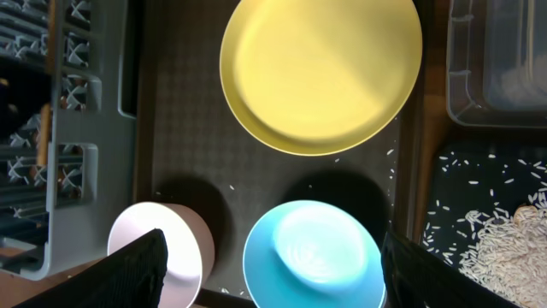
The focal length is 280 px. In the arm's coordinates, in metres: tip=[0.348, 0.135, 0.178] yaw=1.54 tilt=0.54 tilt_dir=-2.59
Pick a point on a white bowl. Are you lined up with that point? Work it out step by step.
White bowl: at (149, 216)
Where the gripper would land: (330, 191)
Error right in the image ≈ -0.192 m
Error up in the image ≈ -0.034 m
Image right, in the arm's axes = (cos(yaw), sin(yaw)) = (cos(1.54), sin(1.54)) = (0.031, 1.000)
Image up, in the arm's axes = (-sin(yaw), cos(yaw)) = (-1.000, 0.031)
Move = error right * image right + error up * image up = -0.192 * (0.031, 1.000) + (-0.034) * (-1.000, 0.031) = (0.028, -0.193) m
Goal = tip + move = (0.348, 0.135) + (0.028, -0.193) = (0.376, -0.058) m
Length of the move = sqrt(0.028^2 + (-0.193)^2) = 0.195 m
Lined up (within 0.02 m)? 0.195 >= 0.02, so no
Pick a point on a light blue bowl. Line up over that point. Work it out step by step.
Light blue bowl: at (312, 264)
Where the gripper would land: (330, 191)
Error right in the image ≈ -0.018 m
Error up in the image ≈ -0.074 m
Image right, in the arm's axes = (cos(yaw), sin(yaw)) = (cos(1.54), sin(1.54)) = (0.031, 1.000)
Image up, in the arm's axes = (-sin(yaw), cos(yaw)) = (-1.000, 0.031)
Move = error right * image right + error up * image up = -0.018 * (0.031, 1.000) + (-0.074) * (-1.000, 0.031) = (0.073, -0.020) m
Goal = tip + move = (0.348, 0.135) + (0.073, -0.020) = (0.421, 0.115) m
Length of the move = sqrt(0.073^2 + (-0.020)^2) = 0.076 m
Lined up before moving (within 0.02 m)? 0.076 >= 0.02, so no
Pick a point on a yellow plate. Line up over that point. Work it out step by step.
Yellow plate: at (321, 56)
Where the gripper would land: (330, 191)
Error right in the image ≈ -0.009 m
Error up in the image ≈ 0.132 m
Image right, in the arm's axes = (cos(yaw), sin(yaw)) = (cos(1.54), sin(1.54)) = (0.031, 1.000)
Image up, in the arm's axes = (-sin(yaw), cos(yaw)) = (-1.000, 0.031)
Move = error right * image right + error up * image up = -0.009 * (0.031, 1.000) + 0.132 * (-1.000, 0.031) = (-0.132, -0.005) m
Goal = tip + move = (0.348, 0.135) + (-0.132, -0.005) = (0.216, 0.130) m
Length of the move = sqrt((-0.132)^2 + (-0.005)^2) = 0.132 m
Lined up before moving (within 0.02 m)? 0.132 >= 0.02, so no
